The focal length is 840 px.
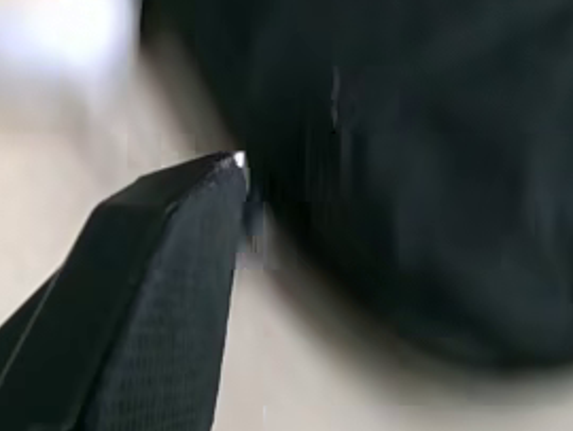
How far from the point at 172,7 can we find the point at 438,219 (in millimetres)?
100

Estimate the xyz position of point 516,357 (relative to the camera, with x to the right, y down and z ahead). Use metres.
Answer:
(0.055, 0.034, 0.198)

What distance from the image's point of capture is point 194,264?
0.276 ft

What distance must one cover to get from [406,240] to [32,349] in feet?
0.437

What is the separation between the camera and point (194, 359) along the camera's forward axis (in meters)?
0.084

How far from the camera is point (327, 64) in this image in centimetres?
20.9

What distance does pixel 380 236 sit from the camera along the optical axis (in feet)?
0.638

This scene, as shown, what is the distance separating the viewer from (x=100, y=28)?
0.242 meters

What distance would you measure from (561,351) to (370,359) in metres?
0.047

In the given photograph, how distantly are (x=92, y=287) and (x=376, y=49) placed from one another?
0.153 m

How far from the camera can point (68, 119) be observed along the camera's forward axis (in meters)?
0.241

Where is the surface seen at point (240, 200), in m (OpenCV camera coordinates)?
(-0.005, -0.002, 0.102)

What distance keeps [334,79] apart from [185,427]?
0.454 feet

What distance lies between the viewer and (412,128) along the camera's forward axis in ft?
0.660

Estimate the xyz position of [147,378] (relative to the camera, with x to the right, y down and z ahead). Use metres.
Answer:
(-0.011, 0.013, 0.071)

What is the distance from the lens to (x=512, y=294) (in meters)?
0.192

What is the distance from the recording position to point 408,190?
0.195m
